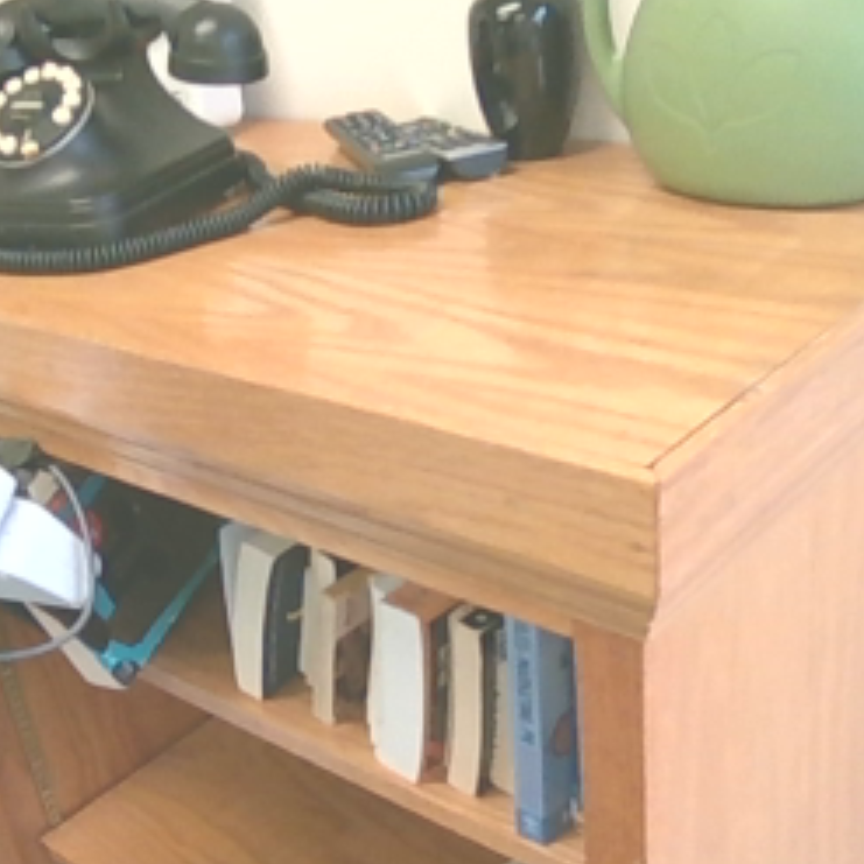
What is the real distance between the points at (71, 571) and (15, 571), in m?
0.04
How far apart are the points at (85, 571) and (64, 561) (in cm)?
1.8
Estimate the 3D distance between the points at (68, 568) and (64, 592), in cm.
1.6
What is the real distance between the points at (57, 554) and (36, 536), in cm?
1.8
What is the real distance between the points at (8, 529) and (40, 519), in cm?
2.0
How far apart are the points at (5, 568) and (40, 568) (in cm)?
2.2
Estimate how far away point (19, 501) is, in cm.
85.5
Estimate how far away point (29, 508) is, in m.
0.85
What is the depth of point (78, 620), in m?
0.98
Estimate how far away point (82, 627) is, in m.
0.99
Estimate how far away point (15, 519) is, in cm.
85.0
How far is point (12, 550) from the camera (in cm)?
84.4
